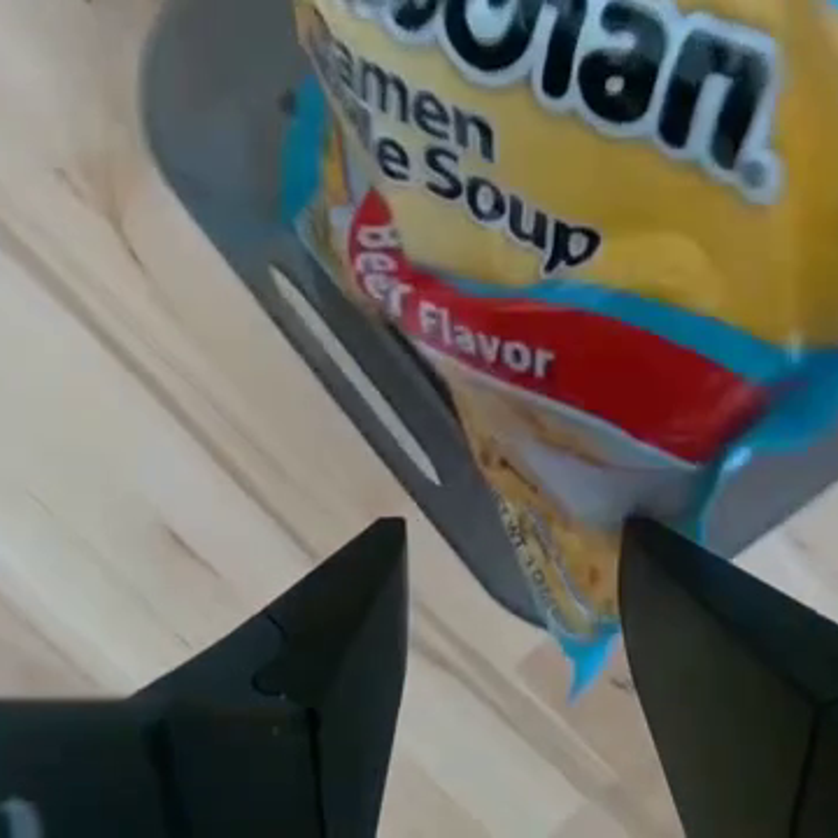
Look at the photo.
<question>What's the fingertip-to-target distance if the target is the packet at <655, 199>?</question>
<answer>I'd put it at 2.1 in.</answer>
